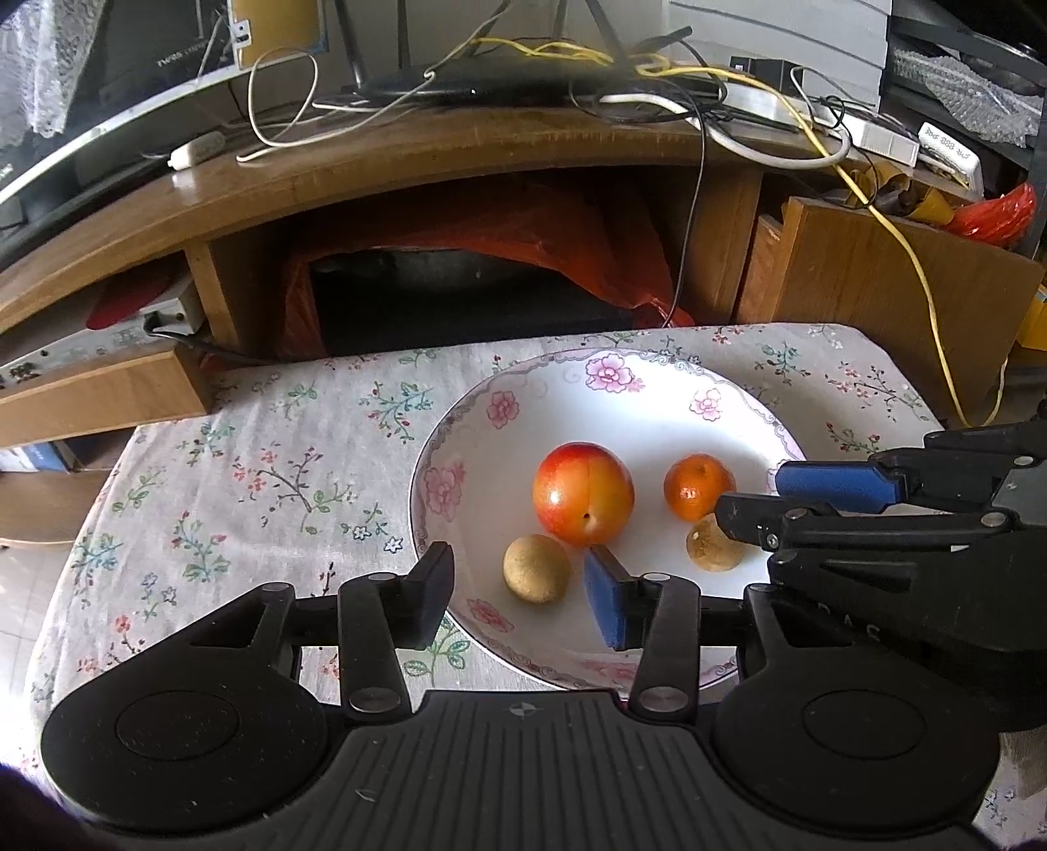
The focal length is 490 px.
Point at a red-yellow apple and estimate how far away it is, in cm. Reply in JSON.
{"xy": [583, 501], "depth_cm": 19.6}
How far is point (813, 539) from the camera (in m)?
0.114
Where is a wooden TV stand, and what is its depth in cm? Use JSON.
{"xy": [459, 171], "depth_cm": 25.5}
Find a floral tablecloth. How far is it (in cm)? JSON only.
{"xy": [262, 472], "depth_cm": 25.7}
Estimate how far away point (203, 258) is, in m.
0.263
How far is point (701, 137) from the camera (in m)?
0.260
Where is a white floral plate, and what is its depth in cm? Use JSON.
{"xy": [524, 393], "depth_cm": 26.0}
